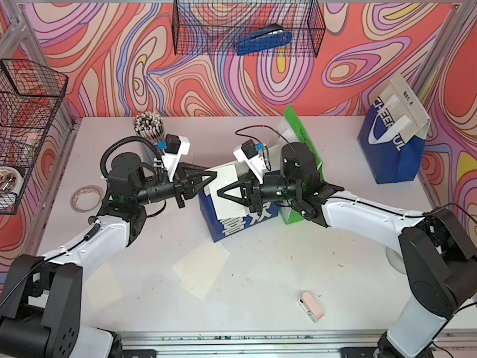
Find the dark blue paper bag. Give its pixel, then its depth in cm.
(388, 153), 95.8 cm
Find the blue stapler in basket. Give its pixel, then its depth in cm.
(273, 35), 90.1 cm
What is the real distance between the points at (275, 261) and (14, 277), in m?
0.626
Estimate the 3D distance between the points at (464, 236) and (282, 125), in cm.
49.6
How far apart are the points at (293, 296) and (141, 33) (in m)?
0.824
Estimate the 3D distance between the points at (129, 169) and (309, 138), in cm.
42.1
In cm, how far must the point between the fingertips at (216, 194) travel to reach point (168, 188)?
12.5
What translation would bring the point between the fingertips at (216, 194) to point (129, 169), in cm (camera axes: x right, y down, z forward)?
-16.4, -6.5, -13.8
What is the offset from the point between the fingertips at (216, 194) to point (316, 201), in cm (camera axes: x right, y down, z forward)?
19.3, -0.3, -12.9
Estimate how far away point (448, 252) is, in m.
0.519
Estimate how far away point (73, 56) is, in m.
1.068
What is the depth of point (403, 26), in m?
1.002
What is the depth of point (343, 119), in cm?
124.3
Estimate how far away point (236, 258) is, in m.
0.910
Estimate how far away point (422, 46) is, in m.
1.051
